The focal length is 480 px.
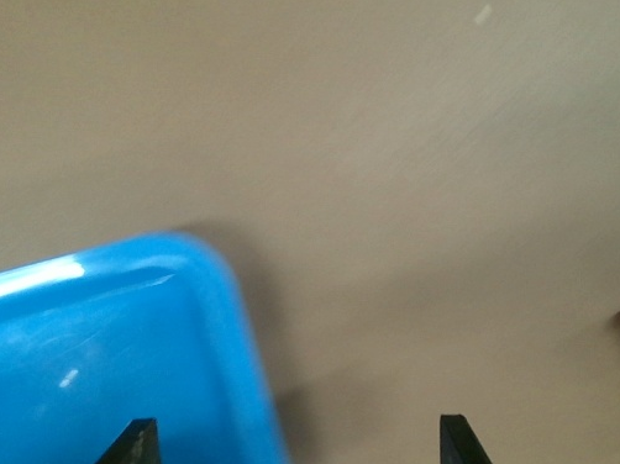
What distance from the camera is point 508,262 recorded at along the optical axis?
260 millimetres

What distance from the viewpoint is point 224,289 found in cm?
22.3

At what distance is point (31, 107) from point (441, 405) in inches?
10.59

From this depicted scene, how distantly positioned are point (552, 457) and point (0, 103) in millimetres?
357

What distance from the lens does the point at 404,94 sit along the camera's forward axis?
25.6 centimetres

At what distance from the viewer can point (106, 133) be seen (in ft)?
0.82

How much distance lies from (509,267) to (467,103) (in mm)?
93

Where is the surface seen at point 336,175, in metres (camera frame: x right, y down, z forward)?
(0.014, -0.030, 0.256)

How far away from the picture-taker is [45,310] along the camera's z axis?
0.25 meters

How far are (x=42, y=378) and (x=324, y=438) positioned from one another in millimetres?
153

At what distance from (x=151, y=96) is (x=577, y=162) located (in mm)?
232

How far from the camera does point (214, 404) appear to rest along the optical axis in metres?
0.26

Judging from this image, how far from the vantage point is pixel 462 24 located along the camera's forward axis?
25.5 centimetres

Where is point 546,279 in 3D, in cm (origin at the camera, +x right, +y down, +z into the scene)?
(13.3, 2.7, 26.1)

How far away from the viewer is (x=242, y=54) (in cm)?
25.2

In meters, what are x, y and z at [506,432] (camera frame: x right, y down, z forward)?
(0.113, 0.115, 0.264)

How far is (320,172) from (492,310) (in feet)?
0.40

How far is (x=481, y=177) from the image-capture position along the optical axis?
0.848 feet
